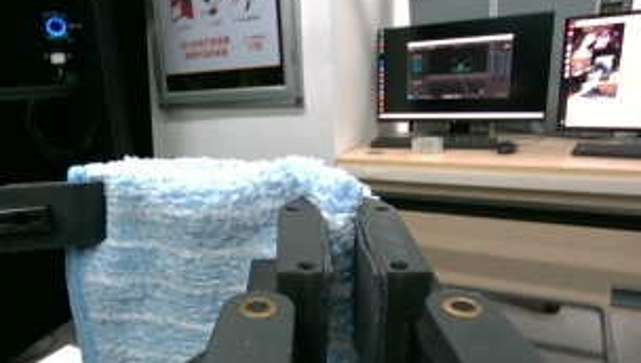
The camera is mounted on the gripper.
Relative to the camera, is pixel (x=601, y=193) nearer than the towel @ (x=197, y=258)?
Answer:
no
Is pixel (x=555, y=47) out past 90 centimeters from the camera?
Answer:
yes
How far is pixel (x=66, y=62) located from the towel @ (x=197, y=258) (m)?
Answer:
1.628
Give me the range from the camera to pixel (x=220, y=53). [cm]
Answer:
163.6
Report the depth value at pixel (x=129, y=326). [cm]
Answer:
15.9
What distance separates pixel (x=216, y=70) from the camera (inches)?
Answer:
65.3
